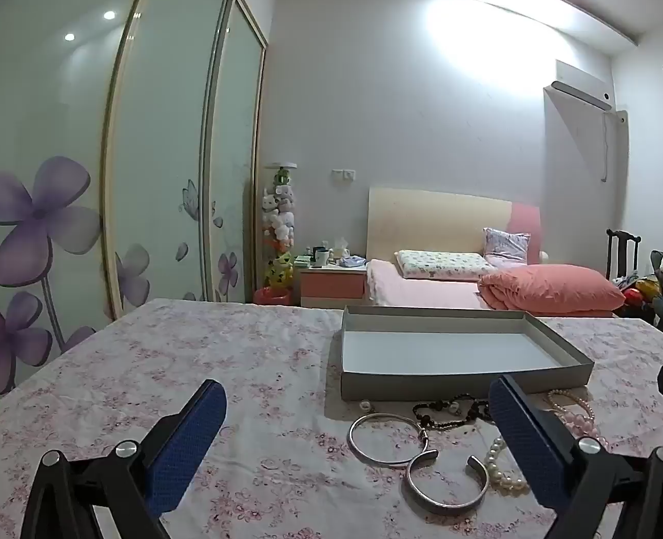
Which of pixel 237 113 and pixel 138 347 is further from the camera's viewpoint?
pixel 237 113

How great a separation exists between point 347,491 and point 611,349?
20.51 inches

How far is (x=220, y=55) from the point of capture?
138.3cm

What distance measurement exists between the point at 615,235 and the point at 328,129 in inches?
102.01

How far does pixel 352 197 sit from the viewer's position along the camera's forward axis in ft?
7.851

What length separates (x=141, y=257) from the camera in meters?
1.064

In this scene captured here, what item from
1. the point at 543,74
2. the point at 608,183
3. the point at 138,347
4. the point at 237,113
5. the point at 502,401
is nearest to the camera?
the point at 502,401

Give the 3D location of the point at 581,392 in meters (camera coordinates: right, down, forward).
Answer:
(0.312, 0.152, 0.282)

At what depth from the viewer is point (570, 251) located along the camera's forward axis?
2.347 m

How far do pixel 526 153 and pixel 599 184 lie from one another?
3.144 feet

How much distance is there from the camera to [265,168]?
230.6 cm

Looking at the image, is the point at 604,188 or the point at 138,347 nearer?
the point at 138,347

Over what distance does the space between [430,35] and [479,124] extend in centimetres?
90.9

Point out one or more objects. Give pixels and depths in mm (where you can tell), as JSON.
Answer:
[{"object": "bed", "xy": [462, 285], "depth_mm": 1864}, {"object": "glass wardrobe", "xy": [77, 187]}, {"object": "dark bead strand", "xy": [449, 410]}, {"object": "empty grey box", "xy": [462, 382], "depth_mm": 295}, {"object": "nightstand", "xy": [333, 285], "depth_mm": 2170}, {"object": "open silver cuff", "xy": [446, 487], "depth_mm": 187}]

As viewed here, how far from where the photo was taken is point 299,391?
1.061 ft

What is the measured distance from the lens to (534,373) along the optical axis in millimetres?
289

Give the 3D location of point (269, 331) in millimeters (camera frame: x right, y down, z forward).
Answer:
(-97, 94, 477)

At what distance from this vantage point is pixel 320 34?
2127 mm
